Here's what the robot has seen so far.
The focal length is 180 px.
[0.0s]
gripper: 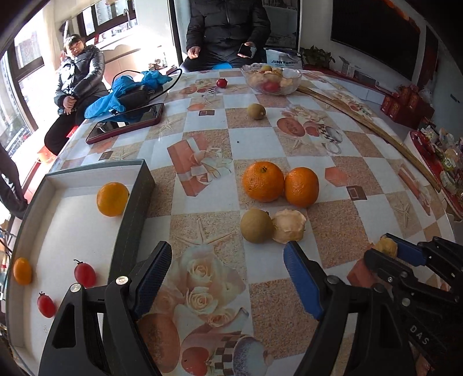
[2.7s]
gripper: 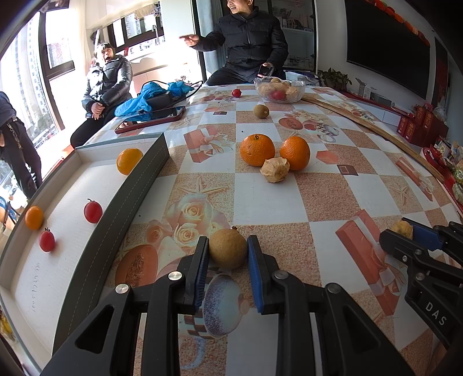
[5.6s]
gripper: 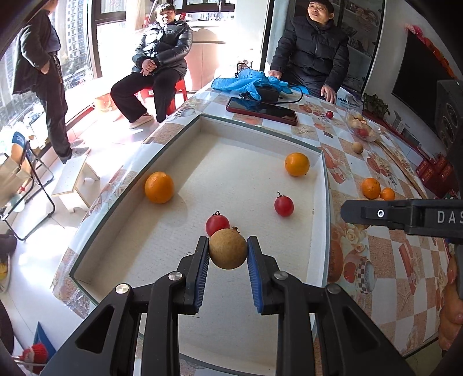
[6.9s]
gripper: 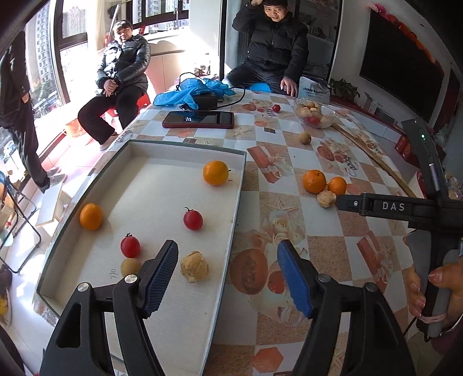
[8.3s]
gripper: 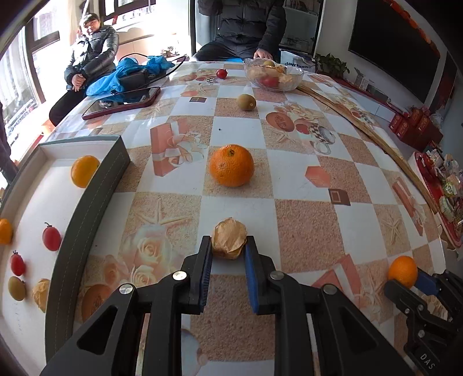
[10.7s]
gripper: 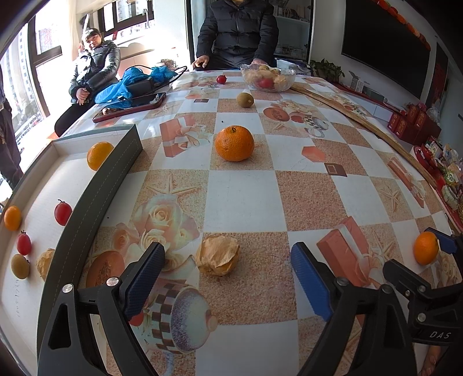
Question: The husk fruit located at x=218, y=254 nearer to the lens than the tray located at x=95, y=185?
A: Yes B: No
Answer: A

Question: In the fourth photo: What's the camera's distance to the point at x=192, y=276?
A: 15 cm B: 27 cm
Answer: A

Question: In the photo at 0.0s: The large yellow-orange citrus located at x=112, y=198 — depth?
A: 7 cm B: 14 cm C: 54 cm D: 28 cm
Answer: B

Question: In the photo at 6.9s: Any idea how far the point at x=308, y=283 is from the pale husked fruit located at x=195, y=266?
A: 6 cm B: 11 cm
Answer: B

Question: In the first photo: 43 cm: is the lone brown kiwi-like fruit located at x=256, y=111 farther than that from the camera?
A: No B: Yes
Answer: A

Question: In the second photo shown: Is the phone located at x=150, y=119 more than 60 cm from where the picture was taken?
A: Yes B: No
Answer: B

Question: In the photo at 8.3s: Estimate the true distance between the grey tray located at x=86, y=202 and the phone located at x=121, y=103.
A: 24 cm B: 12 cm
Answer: A

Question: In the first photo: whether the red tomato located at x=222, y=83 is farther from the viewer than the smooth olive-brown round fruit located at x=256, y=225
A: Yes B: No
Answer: A

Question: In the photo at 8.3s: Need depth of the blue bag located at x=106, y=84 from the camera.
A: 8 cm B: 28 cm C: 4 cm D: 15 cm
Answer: B

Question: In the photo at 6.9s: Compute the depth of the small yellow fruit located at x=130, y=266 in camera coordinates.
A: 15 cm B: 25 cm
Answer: A

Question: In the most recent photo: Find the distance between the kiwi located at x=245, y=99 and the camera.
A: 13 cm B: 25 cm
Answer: B

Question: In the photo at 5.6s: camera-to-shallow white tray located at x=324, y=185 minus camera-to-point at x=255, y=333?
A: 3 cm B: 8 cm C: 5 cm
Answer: B

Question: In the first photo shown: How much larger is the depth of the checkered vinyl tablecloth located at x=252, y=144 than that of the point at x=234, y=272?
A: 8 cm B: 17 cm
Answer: A

